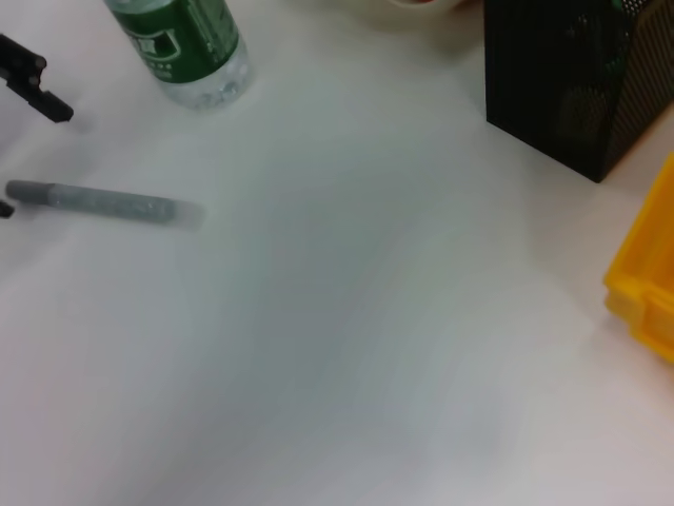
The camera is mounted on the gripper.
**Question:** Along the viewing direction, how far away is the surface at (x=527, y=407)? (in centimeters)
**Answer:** 28.1 cm

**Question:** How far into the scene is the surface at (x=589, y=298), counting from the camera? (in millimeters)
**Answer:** 297 mm

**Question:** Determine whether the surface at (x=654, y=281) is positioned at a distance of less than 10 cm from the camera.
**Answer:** No

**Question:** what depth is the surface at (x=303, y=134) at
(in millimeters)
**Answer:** 377 mm

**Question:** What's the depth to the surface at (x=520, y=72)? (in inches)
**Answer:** 11.8 in

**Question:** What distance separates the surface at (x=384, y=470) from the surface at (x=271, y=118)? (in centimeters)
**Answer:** 21.7 cm

